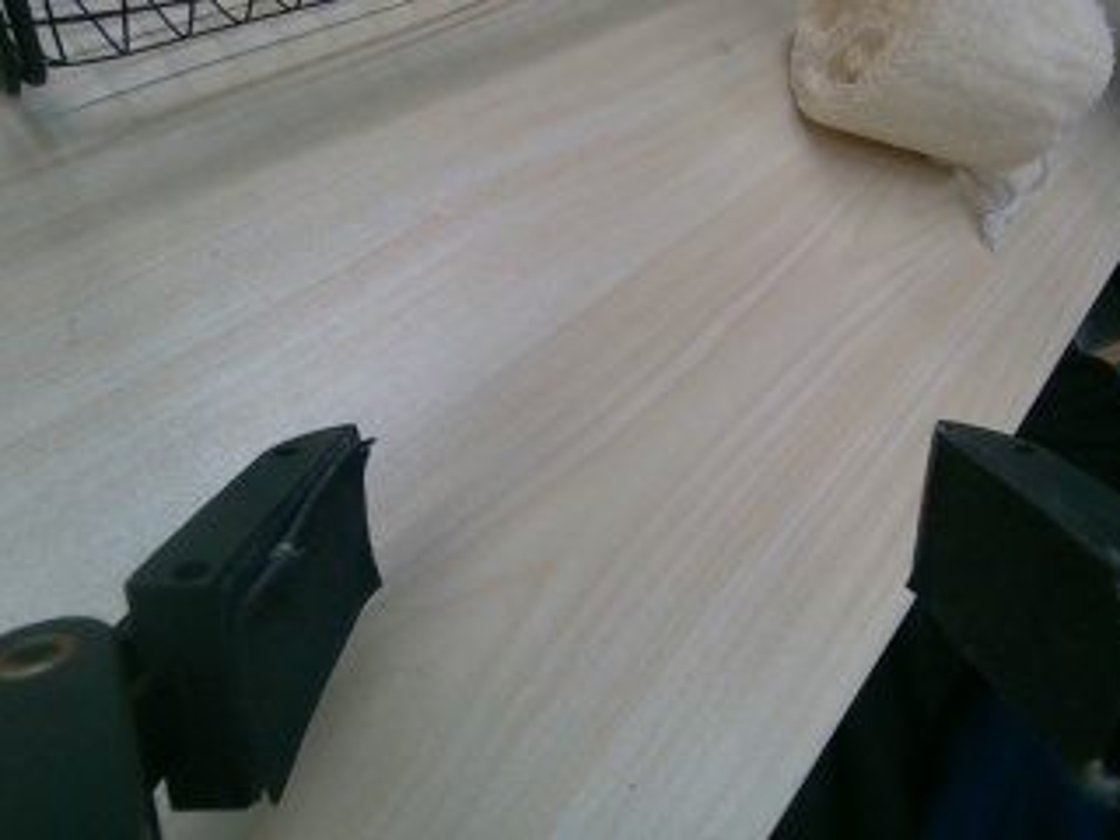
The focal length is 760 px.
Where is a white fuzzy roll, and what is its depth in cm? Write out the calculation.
Position in the image: (960, 78)
Edge pixels: (792, 85), (1104, 85)
Apparent size = 1104 - 792 = 312 px
Actual size ≈ 9.0 cm
Distance = focal length × actual size / apparent size = 760 × 9.0 / 312 = 21.9 cm
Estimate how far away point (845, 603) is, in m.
0.181
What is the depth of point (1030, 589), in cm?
7.6
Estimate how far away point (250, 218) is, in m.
0.158
